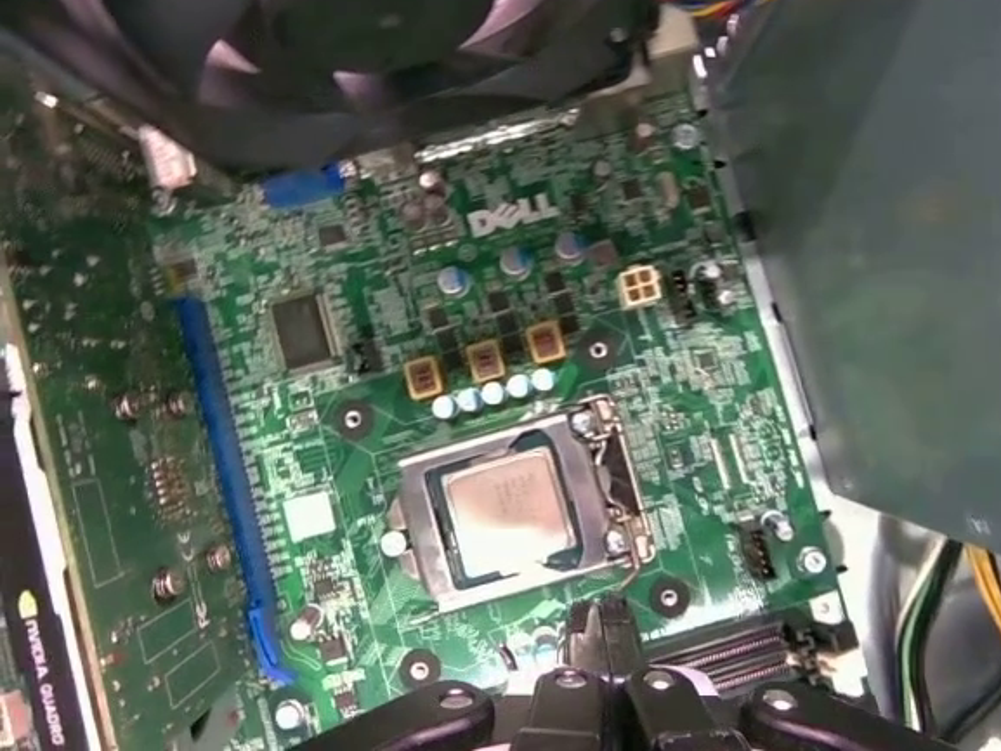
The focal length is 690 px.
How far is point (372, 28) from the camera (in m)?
0.11
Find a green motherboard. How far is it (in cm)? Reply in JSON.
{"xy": [488, 403], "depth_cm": 19.7}
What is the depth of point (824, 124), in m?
0.15
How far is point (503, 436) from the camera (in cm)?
20.0
